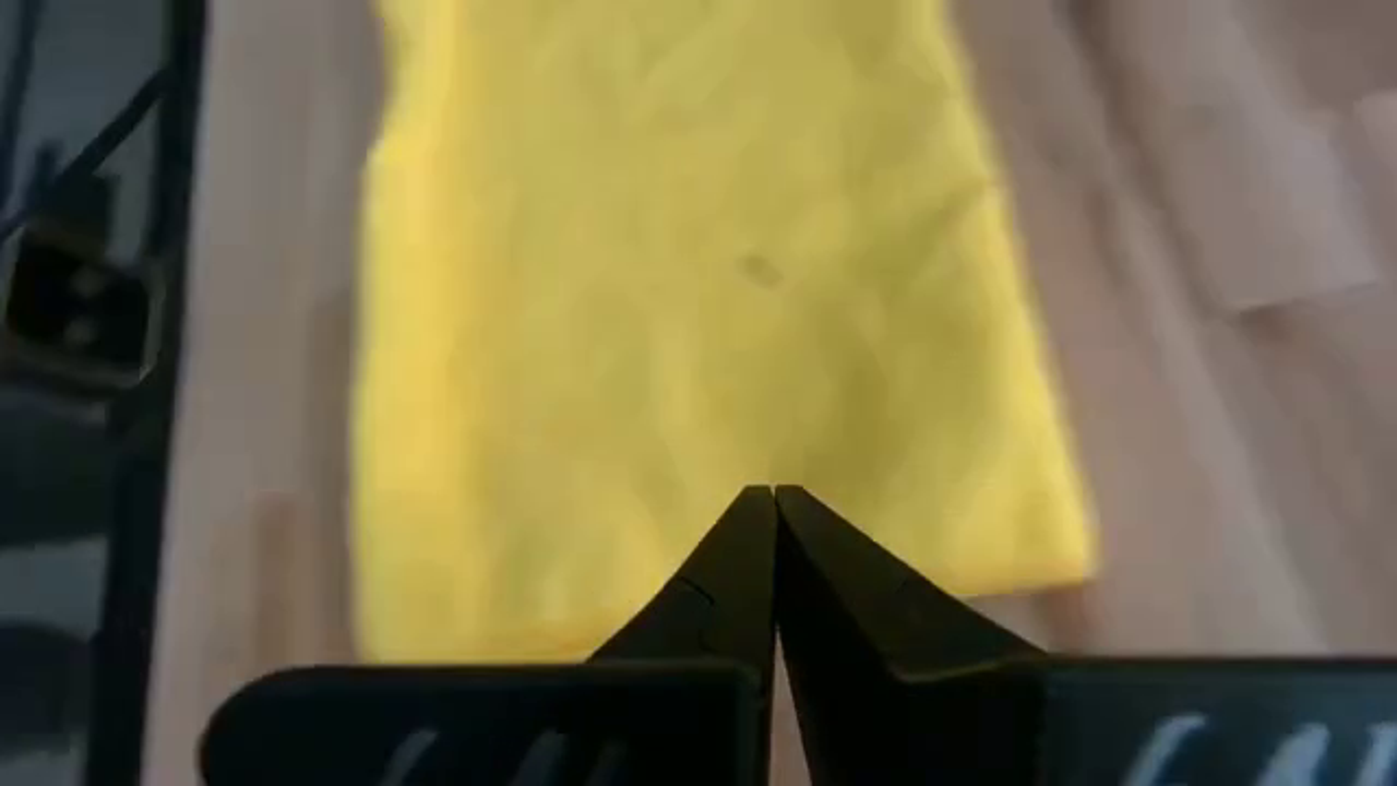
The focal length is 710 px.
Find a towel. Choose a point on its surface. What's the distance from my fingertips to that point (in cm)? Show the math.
Where the fingertips would meet: pixel (779, 517), depth ≈ 10.9 cm
Towel: pixel (699, 284), depth ≈ 21.1 cm
Forward = object depth - fingertip depth = 21.1 - 10.9 = 10.2 cm
Right of the fingertips ≈ -1.4 cm
Down from the fingertips ≈ -5.2 cm
Distance = √(forward² + right² + down²) = √(10.2² + (-1.4)² + (-5.2)²) = 11.5 cm
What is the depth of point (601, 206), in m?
0.23
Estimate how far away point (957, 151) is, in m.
0.20
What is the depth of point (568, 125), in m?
0.24
